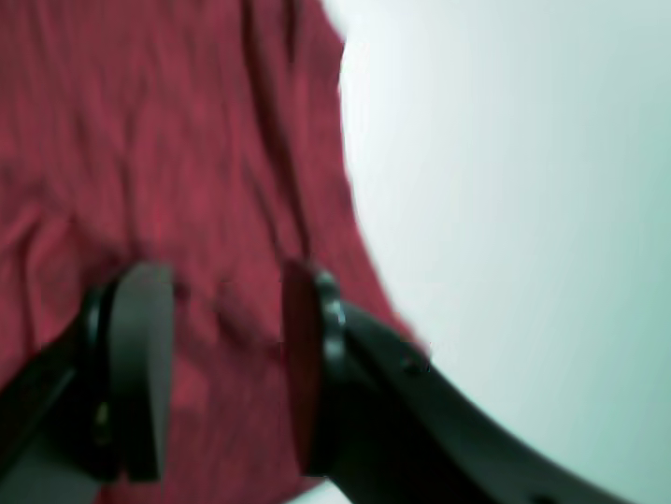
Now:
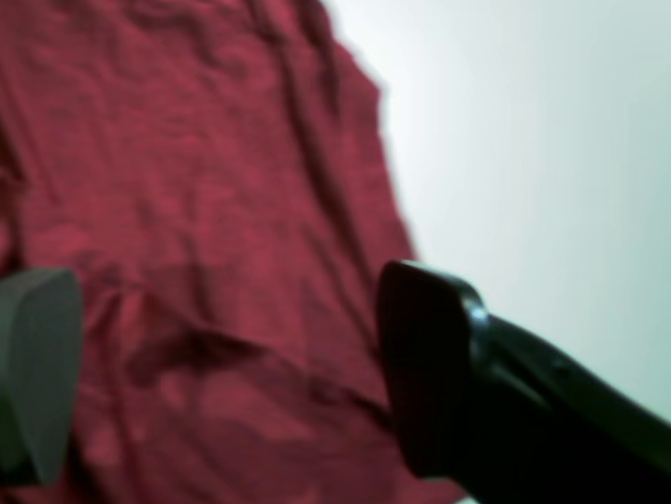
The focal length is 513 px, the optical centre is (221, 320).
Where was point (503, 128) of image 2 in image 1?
[456, 102]
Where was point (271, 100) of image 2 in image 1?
[227, 33]
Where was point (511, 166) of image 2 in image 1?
[459, 141]
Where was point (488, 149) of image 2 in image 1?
[439, 120]
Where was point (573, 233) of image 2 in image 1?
[508, 215]
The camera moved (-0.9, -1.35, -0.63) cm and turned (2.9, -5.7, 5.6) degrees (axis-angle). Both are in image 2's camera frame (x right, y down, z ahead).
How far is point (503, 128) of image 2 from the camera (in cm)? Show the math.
In image 1: (456, 102)
Lens distortion: small
Without the rotation = (456, 102) rotated by (-2.9, 5.7, -5.6) degrees = (492, 97)
Disparity in y = 97 - 128 = -31 px
Pixels from centre = 97 - 320 = -223 px
Depth = (focal length · move down - pixels from centre · move ahead) / disparity = (513 · (-1.35) - (-223) · (-0.63)) / (-31) = (-692.55 - 140.49) / (-31) = -833.04 / (-31) = 26.9 cm
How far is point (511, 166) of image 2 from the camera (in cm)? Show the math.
In image 1: (459, 141)
Lens distortion: small
Without the rotation = (459, 141) rotated by (-2.9, 5.7, -5.6) degrees = (501, 136)
Disparity in y = 136 - 166 = -30 px
Pixels from centre = 136 - 320 = -184 px
Depth = (focal length · move down - pixels from centre · move ahead) / disparity = (513 · (-1.35) - (-184) · (-0.63)) / (-30) = (-692.55 - 115.92) / (-30) = -808.47 / (-30) = 26.9 cm
